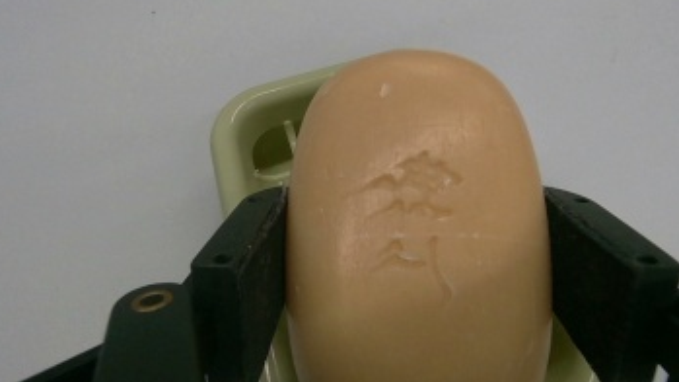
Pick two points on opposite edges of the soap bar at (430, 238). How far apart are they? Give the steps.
Real span ~ 5.2 cm
Edges: (288, 238), (547, 238)
Span in pixels = 547 - 288 = 259 px
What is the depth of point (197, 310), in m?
0.067
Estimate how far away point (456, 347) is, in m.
0.074
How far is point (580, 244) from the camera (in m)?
0.078
